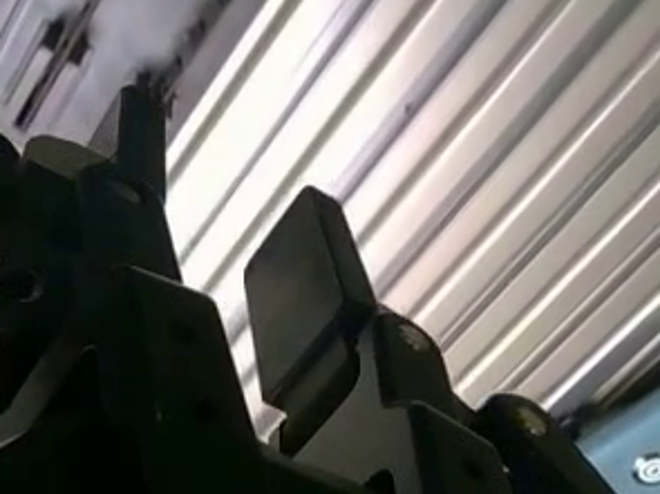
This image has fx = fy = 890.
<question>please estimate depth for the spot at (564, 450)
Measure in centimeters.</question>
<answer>Around 11.4 cm.</answer>
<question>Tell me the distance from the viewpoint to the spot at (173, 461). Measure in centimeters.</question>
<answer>7.2 cm.</answer>
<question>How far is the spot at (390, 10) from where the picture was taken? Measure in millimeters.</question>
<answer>Looks like 315 mm.</answer>
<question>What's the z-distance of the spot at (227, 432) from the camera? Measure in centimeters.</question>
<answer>Roughly 7.9 cm from the viewpoint.</answer>
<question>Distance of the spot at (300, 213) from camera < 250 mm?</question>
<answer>Yes</answer>
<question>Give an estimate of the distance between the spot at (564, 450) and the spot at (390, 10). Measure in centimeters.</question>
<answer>Roughly 22.8 cm in a straight line.</answer>
